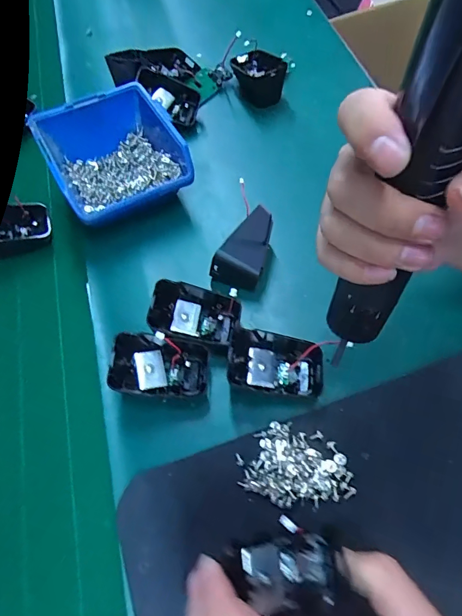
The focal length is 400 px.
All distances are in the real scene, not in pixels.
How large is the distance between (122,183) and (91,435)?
0.752 feet

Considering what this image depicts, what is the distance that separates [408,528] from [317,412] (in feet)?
0.29

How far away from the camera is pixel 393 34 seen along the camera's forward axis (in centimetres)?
79.8

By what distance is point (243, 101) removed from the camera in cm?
46.6

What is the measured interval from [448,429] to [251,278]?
0.18 metres

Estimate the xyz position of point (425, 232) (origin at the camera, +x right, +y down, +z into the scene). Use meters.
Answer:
(0.082, -0.032, 0.169)

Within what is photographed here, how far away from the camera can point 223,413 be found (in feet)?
0.98

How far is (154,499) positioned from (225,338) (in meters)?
0.12

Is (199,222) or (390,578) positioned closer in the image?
(390,578)

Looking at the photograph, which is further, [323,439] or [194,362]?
[194,362]

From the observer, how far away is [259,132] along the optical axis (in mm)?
445

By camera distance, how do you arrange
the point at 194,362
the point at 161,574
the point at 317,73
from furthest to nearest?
the point at 317,73
the point at 194,362
the point at 161,574

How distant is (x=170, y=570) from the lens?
9.71 inches

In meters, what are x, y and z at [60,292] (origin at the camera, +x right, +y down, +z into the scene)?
(-0.151, -0.014, 0.357)

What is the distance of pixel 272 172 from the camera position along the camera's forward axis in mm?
421

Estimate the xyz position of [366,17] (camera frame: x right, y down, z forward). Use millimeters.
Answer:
(259, -554, 770)

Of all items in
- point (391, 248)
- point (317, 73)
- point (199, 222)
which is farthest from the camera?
point (317, 73)

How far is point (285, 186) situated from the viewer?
1.356 feet

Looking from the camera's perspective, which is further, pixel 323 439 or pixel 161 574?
pixel 323 439

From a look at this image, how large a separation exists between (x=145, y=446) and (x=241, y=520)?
82 mm

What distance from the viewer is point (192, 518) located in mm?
257

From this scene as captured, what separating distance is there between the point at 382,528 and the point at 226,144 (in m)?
0.38

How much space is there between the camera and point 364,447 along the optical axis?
0.28 meters
